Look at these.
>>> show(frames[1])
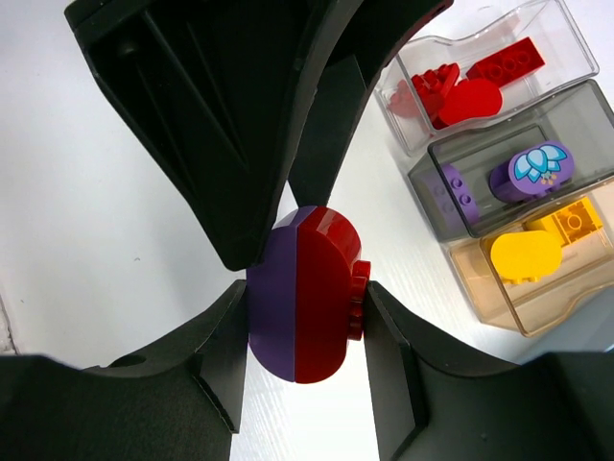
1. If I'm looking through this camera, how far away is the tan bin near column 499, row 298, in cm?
Approx. 28.3cm.
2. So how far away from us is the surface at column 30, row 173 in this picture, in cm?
Approx. 32.2cm.
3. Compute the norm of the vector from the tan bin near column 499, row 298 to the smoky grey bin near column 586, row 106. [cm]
Approx. 18.9cm.
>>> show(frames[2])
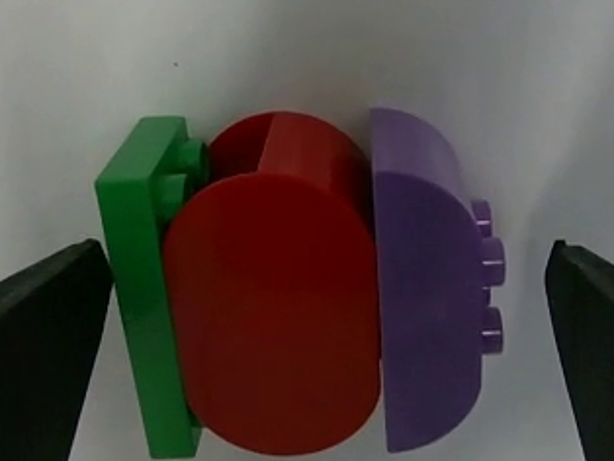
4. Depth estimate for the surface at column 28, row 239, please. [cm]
Approx. 17.8cm.
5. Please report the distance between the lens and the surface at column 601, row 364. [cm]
Approx. 11.7cm.
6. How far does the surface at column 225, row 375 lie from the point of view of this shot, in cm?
Approx. 15.1cm.
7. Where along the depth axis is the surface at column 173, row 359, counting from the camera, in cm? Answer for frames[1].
Approx. 7.4cm.
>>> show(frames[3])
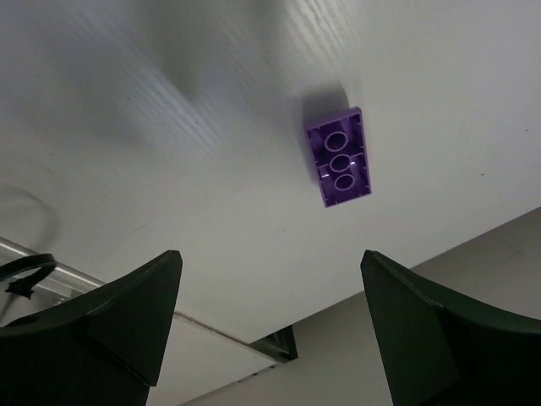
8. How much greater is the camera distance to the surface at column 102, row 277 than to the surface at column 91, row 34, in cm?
Approx. 12.0cm.
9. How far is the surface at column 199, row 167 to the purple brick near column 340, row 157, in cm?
Approx. 8.6cm.
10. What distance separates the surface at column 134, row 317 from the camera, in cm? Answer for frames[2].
Approx. 14.6cm.
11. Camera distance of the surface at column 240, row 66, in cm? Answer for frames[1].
Approx. 9.9cm.
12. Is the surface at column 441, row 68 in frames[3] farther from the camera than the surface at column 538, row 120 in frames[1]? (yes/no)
No.
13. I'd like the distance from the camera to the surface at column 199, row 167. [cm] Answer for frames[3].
Approx. 20.7cm.
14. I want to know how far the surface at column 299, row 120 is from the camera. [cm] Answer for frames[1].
Approx. 10.6cm.
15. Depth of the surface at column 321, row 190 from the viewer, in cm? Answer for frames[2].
Approx. 13.2cm.
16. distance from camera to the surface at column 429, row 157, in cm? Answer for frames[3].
Approx. 23.1cm.
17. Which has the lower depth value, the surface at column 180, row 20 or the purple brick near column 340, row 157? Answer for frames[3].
The surface at column 180, row 20.
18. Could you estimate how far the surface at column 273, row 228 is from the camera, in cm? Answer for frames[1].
Approx. 12.6cm.
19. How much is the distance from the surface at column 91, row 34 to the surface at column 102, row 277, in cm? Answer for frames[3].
Approx. 18.9cm.
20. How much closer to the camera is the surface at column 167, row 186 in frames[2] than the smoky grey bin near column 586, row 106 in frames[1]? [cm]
18.3cm.
